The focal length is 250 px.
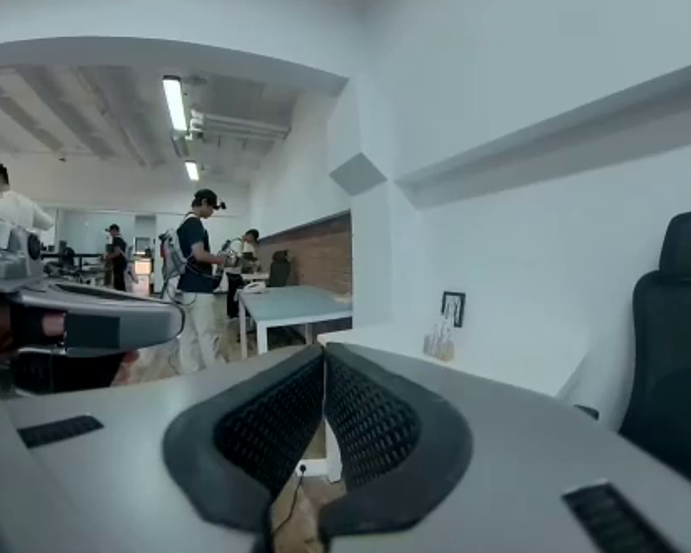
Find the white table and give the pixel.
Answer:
(499,368)

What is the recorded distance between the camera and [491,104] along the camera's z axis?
0.707m

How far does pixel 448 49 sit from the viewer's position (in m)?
0.788

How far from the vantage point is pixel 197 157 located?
3699 mm

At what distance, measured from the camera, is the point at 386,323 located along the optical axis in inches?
49.00

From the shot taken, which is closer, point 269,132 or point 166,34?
point 166,34

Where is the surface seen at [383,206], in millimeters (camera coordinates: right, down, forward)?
(204, -368, 1302)

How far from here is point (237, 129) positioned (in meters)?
2.853

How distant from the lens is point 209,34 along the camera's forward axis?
31.98 inches

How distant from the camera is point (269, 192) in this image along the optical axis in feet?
12.797

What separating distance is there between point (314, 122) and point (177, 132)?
216.6 centimetres

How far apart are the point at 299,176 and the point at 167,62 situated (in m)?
1.844

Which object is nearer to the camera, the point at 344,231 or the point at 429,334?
the point at 429,334

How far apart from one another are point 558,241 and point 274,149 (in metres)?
3.980

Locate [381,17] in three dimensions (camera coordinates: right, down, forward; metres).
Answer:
(0.268, -1.618, 1.089)

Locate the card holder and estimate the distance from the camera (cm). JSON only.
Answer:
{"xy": [439, 339], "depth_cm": 83.3}

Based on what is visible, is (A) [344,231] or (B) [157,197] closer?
(A) [344,231]

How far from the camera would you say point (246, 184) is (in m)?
4.927

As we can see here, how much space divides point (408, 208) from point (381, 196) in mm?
157
